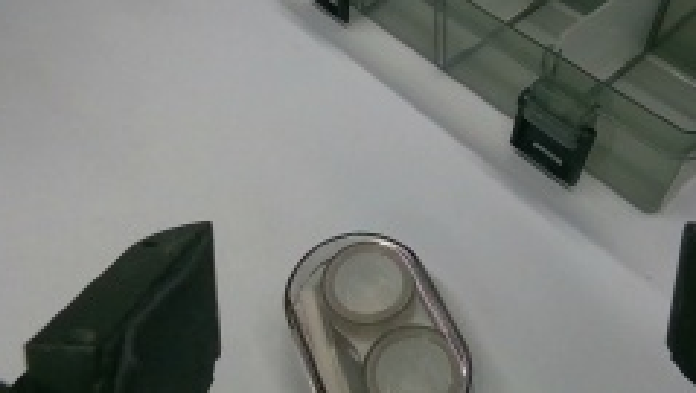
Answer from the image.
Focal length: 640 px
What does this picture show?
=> A small rounded clear case with two round compartments sits on a white surface between dark gripper fingers, with part of a translucent grey compartment box at the upper right.
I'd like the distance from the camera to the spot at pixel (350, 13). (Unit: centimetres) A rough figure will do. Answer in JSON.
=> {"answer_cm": 27}
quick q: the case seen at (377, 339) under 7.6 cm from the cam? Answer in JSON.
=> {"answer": false}
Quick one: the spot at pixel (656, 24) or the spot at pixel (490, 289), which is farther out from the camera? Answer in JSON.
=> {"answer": "spot at pixel (656, 24)"}
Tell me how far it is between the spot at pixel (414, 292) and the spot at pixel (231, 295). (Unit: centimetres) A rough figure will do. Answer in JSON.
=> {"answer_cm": 6}
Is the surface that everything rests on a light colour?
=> Yes, the surface is white or pale grey.
